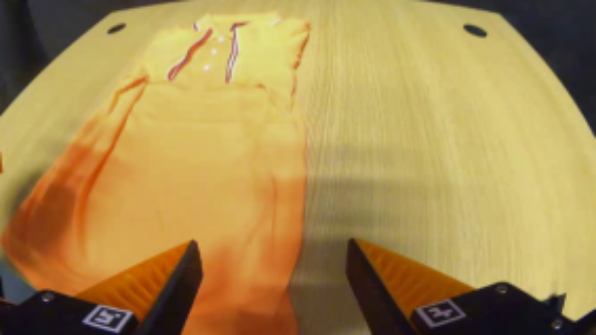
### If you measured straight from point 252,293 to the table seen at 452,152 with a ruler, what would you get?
Around 24.1 centimetres.

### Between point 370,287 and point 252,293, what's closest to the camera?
point 370,287

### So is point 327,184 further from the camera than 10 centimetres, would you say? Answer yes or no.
Yes

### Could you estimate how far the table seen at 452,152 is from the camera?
27.2 centimetres from the camera.

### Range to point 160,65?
Point 160,65 sits about 38.3 centimetres away.

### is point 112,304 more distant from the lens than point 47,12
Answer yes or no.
No

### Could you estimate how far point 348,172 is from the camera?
It's roughly 26.7 centimetres from the lens.

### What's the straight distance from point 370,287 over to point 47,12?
approx 104.0 centimetres

